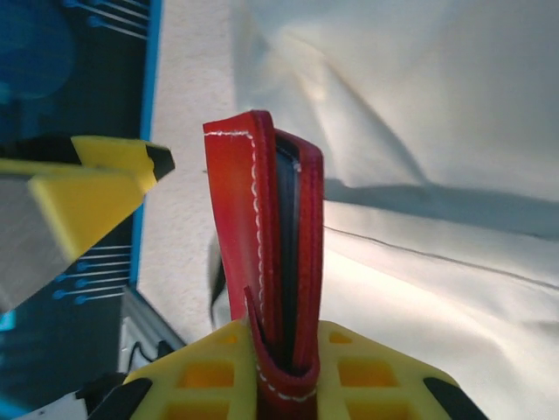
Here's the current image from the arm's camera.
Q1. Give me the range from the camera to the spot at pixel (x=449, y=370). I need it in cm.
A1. 20.0 centimeters

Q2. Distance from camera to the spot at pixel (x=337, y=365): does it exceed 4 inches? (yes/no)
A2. no

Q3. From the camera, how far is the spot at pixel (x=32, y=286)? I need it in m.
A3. 0.132 meters

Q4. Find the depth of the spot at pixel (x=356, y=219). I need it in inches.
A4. 7.6 inches

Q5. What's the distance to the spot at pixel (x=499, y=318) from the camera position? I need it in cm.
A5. 15.6 centimeters

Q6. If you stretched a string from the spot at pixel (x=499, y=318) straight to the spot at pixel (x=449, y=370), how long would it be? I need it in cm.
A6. 6.3 centimeters

